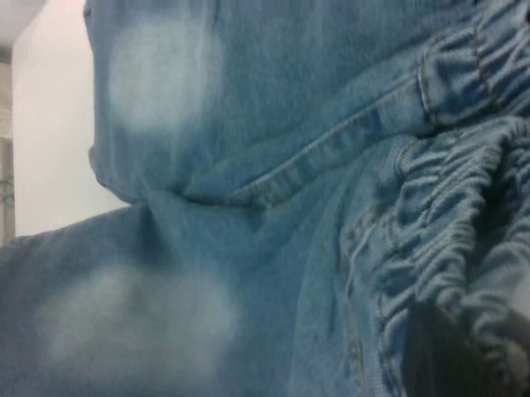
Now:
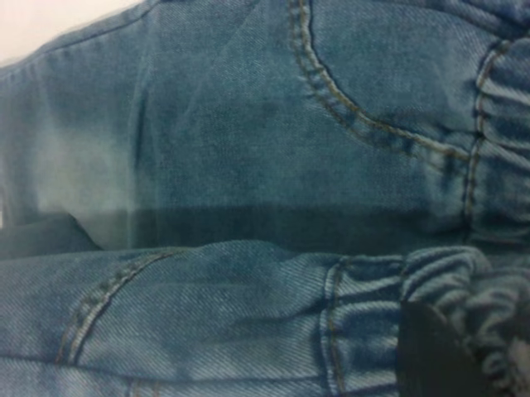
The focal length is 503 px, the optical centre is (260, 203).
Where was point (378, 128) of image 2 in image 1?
out of view
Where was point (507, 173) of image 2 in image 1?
out of view
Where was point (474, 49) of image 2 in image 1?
out of view
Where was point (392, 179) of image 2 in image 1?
out of view
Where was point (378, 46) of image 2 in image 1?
out of view
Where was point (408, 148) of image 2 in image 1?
out of view
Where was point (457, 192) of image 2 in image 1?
out of view
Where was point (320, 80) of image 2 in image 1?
out of view
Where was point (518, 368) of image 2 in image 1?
on the gripper
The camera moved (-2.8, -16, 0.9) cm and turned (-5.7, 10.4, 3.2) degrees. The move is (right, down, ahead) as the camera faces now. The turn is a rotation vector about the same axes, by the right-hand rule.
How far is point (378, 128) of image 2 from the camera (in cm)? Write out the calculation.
In image 1: out of view, so can't triangulate
Depth ≈ 22.2 cm
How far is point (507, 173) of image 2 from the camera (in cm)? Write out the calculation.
In image 1: out of view, so can't triangulate
Depth ≈ 18.7 cm
